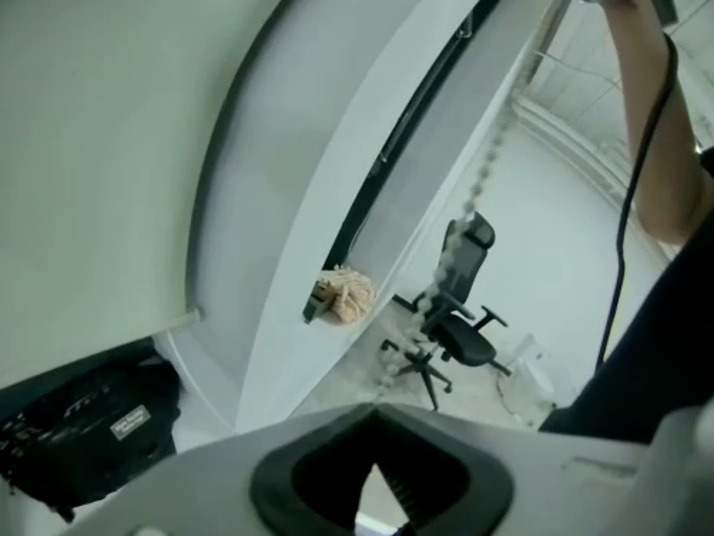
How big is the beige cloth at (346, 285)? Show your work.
Actual size ≈ 23.4 cm
Edge pixels: (337, 266), (362, 317)
Size in pixels = √((362 - 337)² + (317 - 266)²) = 57 px
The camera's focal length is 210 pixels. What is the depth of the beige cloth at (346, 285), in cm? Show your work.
Depth = focal length · actual size / size in pixels = 210 · 23.4 / 57 = 86.2 cm
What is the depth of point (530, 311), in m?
2.028
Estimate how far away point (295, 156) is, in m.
0.138
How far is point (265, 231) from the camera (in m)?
0.164
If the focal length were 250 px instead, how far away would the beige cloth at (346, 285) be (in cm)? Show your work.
Depth = focal length · actual size / size in pixels = 250 · 23.4 / 57 = 102.6 cm
